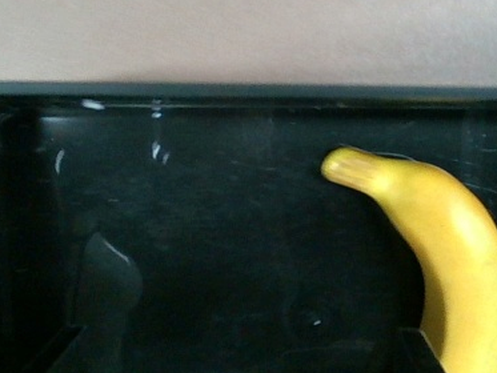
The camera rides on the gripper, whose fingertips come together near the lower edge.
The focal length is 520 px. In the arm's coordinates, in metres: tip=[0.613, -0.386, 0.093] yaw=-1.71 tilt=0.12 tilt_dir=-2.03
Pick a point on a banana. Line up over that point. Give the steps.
Banana: at (440, 219)
Spot straight below the gripper: (232, 263)
Offset right in the image ≈ 0.092 m
Offset up in the image ≈ 0.026 m
Image right, in the arm's axes = (cos(yaw), sin(yaw)) = (cos(-1.71), sin(-1.71)) = (-0.139, -0.990)
Image up, in the arm's axes = (-sin(yaw), cos(yaw)) = (0.990, -0.139)
Move = offset right × image right + offset up × image up = 0.092 × (-0.139, -0.990) + 0.026 × (0.990, -0.139) = (0.013, -0.095) m
Goal = tip + move = (0.613, -0.386) + (0.013, -0.095) = (0.626, -0.481) m
Distance to move = √(0.013² + (-0.095)²) = 0.096 m
Already lined up (within 0.02 m)? 0.096 ≥ 0.02, so no
